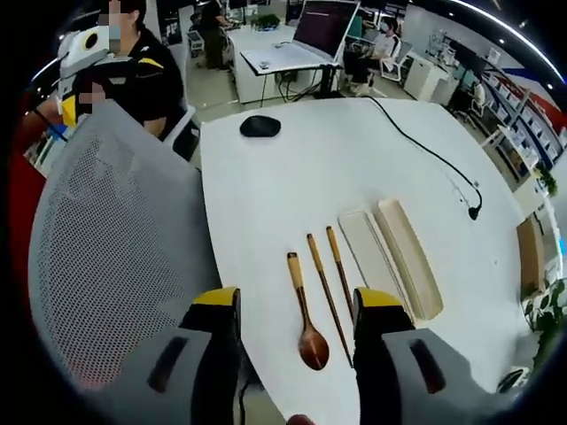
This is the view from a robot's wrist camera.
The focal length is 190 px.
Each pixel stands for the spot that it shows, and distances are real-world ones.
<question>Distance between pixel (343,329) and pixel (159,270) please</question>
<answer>about 273 mm</answer>
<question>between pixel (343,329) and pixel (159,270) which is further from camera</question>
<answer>pixel (343,329)</answer>
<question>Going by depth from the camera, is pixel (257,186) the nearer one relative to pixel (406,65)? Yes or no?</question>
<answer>yes</answer>
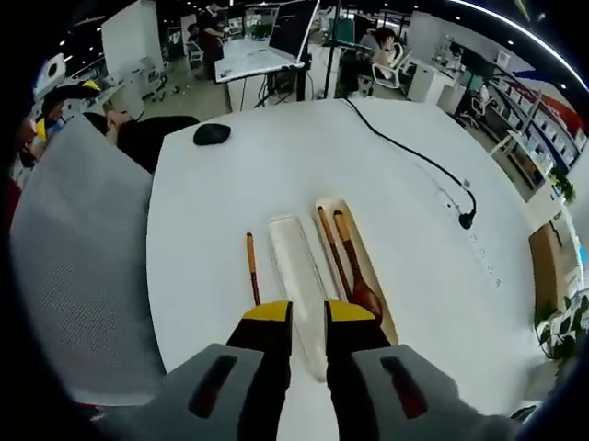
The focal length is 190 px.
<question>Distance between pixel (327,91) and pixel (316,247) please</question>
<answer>about 2101 mm</answer>
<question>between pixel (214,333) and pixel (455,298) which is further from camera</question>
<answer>pixel (455,298)</answer>
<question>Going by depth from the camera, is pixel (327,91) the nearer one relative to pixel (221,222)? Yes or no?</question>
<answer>no</answer>
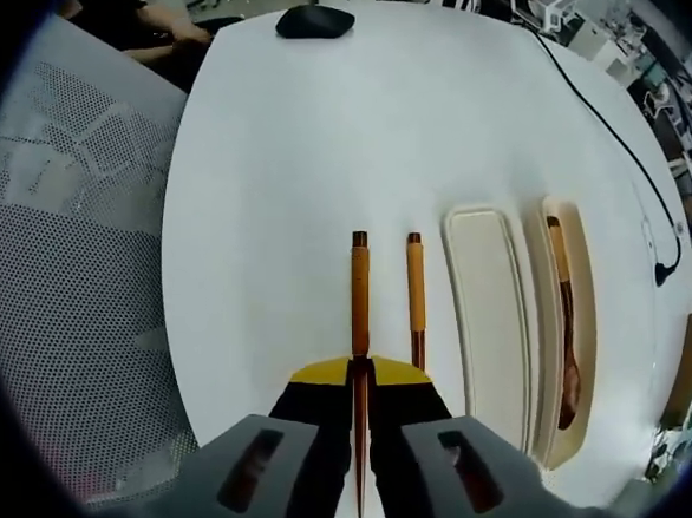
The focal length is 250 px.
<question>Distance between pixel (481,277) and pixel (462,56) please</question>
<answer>about 271 mm</answer>
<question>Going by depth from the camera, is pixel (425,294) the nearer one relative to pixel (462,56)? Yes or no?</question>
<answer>yes</answer>
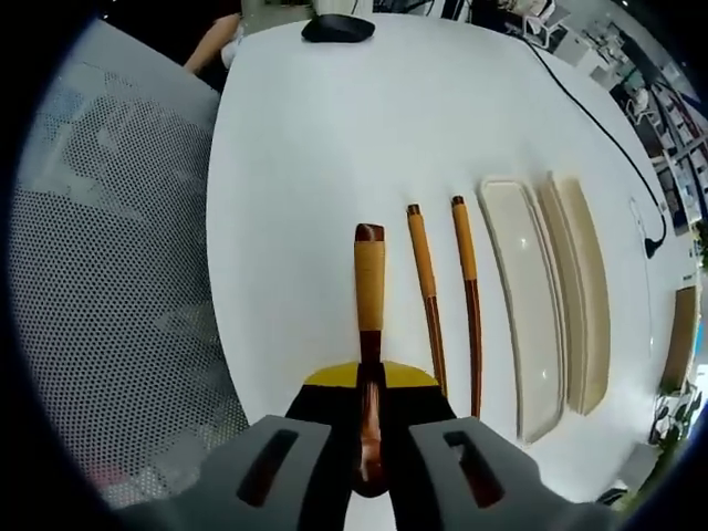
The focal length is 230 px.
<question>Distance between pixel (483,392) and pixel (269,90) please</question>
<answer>about 341 mm</answer>
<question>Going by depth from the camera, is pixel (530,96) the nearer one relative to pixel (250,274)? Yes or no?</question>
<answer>no</answer>
